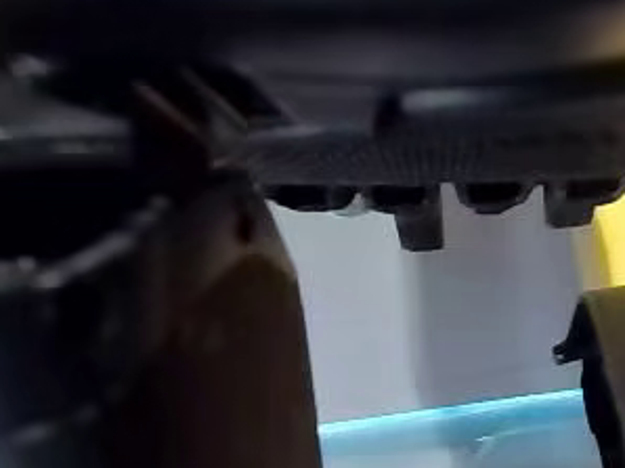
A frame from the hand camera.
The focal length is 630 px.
- lens-to-surface at (303, 156) distance: 7.7 cm
- larger camera distance the surface at (271, 265) or the surface at (594, 198): the surface at (594, 198)
- the surface at (61, 53) distance from viewpoint: 5.9 cm
- the surface at (347, 101) → the surface at (271, 265) length: 2.3 cm
- depth at the surface at (546, 156): 7.2 cm
- the surface at (347, 101) distance from viewpoint: 6.3 cm
- the surface at (399, 11) observed depth: 5.3 cm
